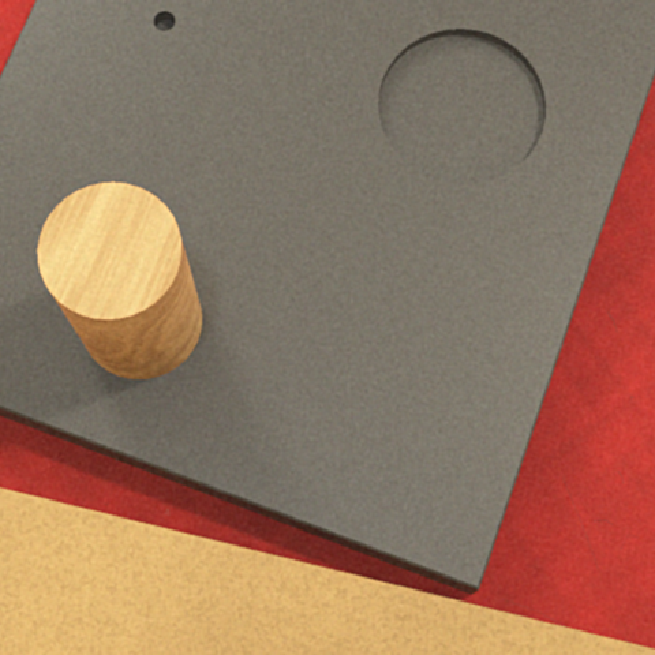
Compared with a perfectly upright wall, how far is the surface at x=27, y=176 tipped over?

90°

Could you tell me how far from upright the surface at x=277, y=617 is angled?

90°

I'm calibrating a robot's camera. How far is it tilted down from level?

75°

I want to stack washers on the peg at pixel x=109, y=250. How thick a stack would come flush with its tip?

2 inches

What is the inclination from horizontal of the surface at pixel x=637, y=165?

0°

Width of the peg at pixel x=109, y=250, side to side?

1 inch

